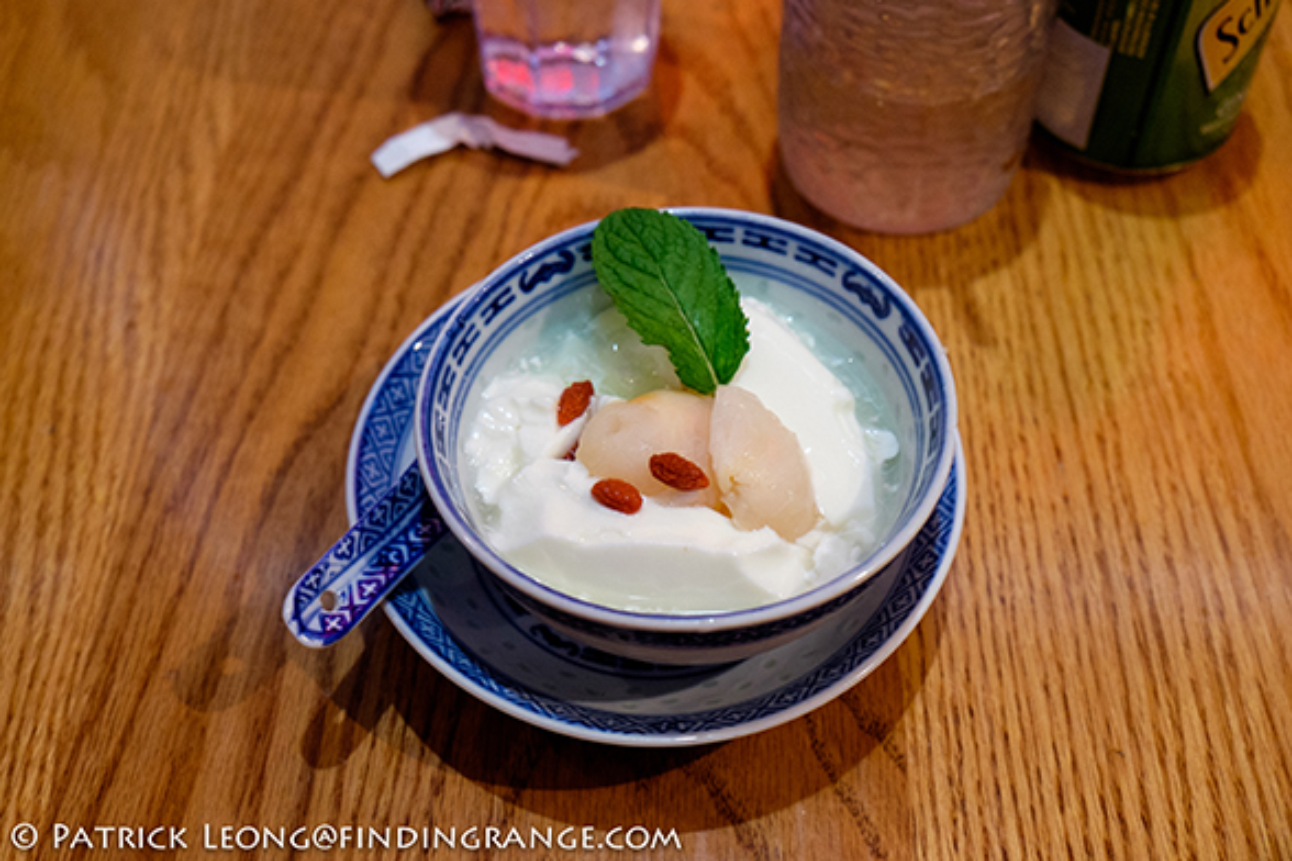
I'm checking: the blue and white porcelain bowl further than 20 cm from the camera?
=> Yes.
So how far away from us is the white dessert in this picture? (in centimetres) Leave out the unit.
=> 33
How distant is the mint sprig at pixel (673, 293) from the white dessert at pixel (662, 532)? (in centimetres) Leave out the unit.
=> 6
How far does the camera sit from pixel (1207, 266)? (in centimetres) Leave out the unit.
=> 45
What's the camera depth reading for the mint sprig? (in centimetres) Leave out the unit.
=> 36
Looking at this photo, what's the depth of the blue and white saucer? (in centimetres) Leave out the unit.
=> 34
